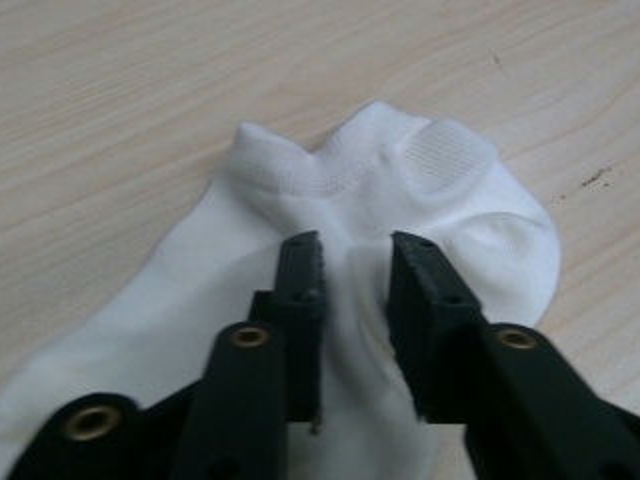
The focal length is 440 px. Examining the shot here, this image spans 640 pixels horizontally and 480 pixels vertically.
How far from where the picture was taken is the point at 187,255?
12.0 cm

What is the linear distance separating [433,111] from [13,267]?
0.438 feet

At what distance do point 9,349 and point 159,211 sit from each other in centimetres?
5.1

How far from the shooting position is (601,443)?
1.92 inches

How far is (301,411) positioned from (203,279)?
0.045 meters

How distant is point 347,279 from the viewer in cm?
9.8

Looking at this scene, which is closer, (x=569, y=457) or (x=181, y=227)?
(x=569, y=457)

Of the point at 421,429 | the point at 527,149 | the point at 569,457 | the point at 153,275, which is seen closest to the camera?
the point at 569,457

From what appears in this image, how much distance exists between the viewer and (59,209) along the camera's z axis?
0.409ft

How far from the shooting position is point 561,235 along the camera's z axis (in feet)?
0.412

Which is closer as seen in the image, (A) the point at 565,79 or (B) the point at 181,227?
(B) the point at 181,227

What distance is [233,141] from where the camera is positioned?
131mm

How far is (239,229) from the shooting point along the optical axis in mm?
122

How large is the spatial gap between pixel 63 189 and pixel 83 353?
5.4 cm

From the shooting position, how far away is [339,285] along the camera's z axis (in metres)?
0.097

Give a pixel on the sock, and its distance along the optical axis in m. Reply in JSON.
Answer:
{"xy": [395, 189], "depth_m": 0.111}

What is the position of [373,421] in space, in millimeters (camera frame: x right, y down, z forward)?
(11, 37, 88)

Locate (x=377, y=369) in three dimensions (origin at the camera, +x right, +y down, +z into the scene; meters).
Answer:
(0.012, 0.027, 0.091)
